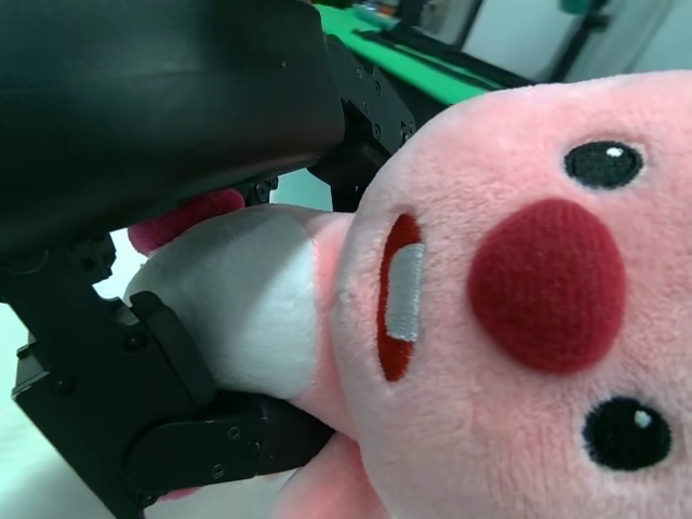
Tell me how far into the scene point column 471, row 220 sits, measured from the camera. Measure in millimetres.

I'd say 69 mm.

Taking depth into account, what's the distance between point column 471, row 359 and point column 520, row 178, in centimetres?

I get 3.0 cm.

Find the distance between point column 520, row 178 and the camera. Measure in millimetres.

Approximately 68 mm.

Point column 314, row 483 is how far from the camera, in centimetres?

The camera is 9.6 cm from point column 314, row 483.

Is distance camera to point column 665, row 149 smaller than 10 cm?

Yep.

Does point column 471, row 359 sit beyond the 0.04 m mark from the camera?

Yep.

